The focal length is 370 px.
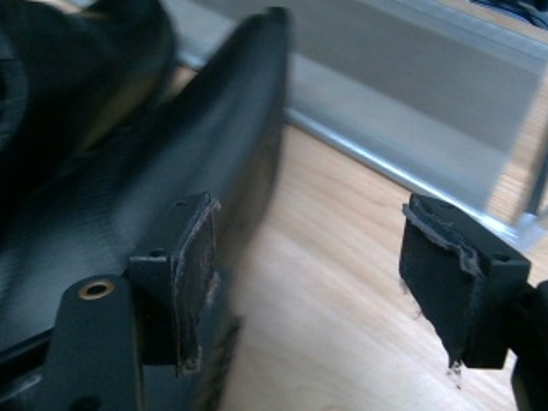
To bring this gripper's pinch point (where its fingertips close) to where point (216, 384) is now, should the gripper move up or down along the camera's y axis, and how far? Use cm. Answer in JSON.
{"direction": "down", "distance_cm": 7.8}

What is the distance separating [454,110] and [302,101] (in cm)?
13.2

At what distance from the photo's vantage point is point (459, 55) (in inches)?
14.50

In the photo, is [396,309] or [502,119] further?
[502,119]

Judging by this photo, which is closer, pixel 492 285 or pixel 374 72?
pixel 492 285

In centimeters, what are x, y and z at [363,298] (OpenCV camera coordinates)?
(5.1, 5.3, 21.2)

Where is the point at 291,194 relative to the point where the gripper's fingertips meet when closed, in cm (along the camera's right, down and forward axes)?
(0.4, -1.4, 13.8)

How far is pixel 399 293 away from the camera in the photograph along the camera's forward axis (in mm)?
216

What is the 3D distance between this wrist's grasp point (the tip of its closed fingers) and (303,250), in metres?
0.12

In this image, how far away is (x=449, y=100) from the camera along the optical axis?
12.76 inches

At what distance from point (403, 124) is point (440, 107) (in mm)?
46

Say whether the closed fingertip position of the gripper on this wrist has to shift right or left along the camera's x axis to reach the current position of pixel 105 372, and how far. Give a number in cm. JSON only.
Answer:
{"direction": "left", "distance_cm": 3.1}

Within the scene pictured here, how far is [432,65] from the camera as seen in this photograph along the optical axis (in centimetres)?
35.3

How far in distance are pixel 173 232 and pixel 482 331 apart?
0.07m

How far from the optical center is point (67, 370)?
0.164ft

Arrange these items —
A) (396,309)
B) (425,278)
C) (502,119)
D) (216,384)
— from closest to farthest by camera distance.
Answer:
(425,278) → (216,384) → (396,309) → (502,119)

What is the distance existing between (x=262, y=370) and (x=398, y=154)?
0.593 feet

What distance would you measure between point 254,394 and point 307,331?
0.136 feet

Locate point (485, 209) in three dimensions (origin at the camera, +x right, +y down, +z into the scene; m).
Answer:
(0.147, 0.003, 0.258)

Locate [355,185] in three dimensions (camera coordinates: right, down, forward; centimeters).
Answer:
(5.6, -1.4, 26.0)

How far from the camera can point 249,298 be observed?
0.675ft

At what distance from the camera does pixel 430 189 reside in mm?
257

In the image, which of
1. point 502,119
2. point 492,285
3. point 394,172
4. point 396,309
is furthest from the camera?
point 502,119

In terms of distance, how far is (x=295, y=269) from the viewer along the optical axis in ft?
0.72

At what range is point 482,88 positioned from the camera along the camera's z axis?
0.34 metres

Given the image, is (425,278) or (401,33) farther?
(401,33)

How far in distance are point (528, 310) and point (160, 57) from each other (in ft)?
0.91
